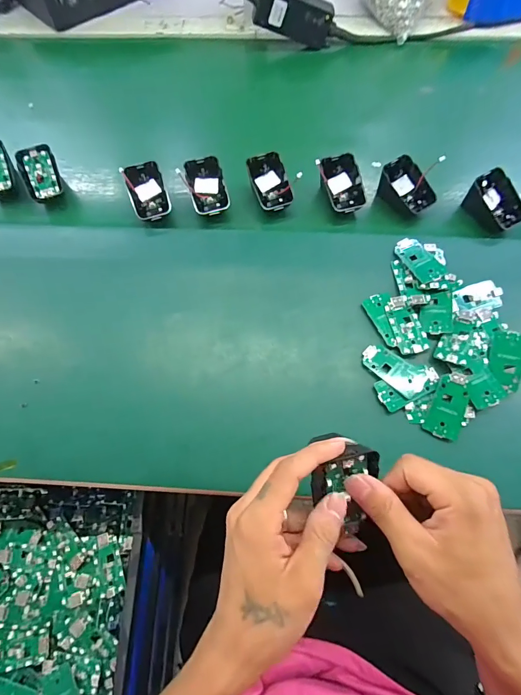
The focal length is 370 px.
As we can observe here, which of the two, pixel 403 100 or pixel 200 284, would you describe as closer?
pixel 200 284

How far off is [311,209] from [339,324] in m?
0.168

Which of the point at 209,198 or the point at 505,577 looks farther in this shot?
the point at 209,198

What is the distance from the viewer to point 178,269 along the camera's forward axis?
44.1 cm

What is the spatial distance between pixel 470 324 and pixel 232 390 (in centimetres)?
25.6

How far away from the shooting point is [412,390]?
1.219ft

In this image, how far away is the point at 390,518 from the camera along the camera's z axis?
23.8cm

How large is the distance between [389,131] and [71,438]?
767 millimetres

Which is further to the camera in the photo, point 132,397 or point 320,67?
point 320,67

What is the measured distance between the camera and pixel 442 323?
15.60 inches

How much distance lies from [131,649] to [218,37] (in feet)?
2.835

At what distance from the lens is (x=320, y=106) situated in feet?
2.179

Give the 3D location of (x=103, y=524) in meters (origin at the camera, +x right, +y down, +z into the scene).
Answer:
(-0.185, 0.209, 0.429)

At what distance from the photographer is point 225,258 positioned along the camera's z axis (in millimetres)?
448

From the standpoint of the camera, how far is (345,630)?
19.33 inches

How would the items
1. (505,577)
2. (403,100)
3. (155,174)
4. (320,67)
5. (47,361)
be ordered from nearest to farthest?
(505,577) → (47,361) → (155,174) → (320,67) → (403,100)

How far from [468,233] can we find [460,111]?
0.421m

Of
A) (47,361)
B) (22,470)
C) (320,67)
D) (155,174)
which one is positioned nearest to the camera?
(22,470)

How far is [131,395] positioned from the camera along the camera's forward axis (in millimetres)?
381

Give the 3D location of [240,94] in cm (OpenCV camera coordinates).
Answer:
(-3.3, -41.8, 63.3)

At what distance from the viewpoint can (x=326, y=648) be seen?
40.1cm

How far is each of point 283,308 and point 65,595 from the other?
0.392m

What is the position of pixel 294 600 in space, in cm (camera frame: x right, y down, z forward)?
(2.0, 14.9, 21.5)
